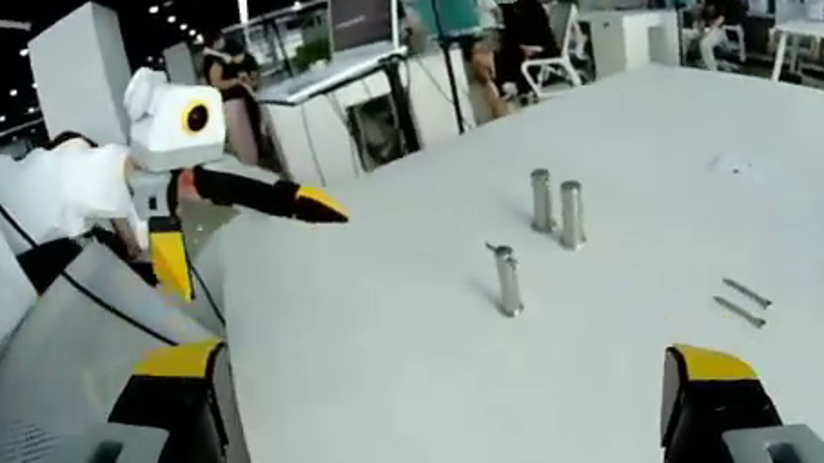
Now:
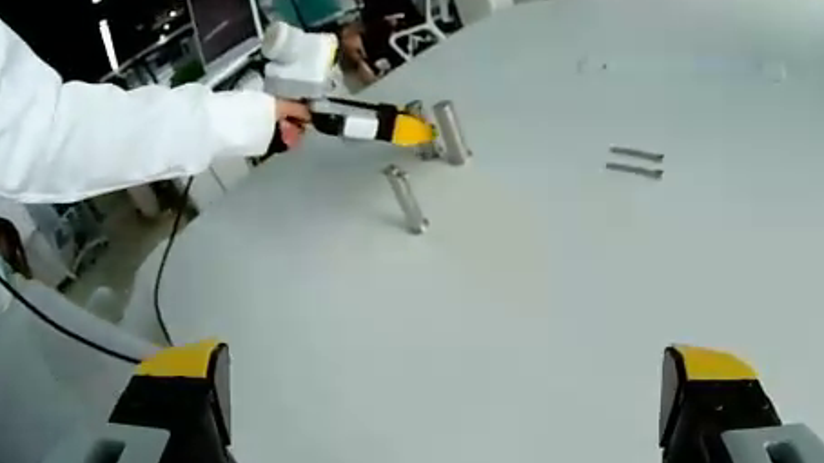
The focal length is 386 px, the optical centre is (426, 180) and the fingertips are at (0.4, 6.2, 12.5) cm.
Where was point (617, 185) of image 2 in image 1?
[720, 325]
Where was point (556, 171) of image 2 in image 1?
[664, 290]
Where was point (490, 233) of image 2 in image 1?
[582, 342]
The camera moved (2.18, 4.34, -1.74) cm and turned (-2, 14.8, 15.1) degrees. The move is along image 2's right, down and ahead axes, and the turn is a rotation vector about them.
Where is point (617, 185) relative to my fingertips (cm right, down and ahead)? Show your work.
In image 1: (720, 325)
Lens distortion: too large to triangulate
Depth by eye ≈ 28.3 cm
Right of the camera ≈ 15.3 cm
Down from the camera ≈ 0.3 cm
From the fingertips = (right, down, depth) − fingertips = (15.3, 0.3, 28.3) − (0.4, 6.2, 12.5) = (14.9, -5.9, 15.8) cm
Between the fingers? no
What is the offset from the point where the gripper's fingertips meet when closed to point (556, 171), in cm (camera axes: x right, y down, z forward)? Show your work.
In image 1: (664, 290)
Lens distortion: too large to triangulate
Depth by eye ≈ 32.6 cm
Right of the camera ≈ 11.4 cm
Down from the camera ≈ -0.8 cm
From the fingertips = (right, down, depth) − fingertips = (11.4, -0.8, 32.6) − (0.4, 6.2, 12.5) = (11.0, -7.0, 20.1) cm
Between the fingers? no
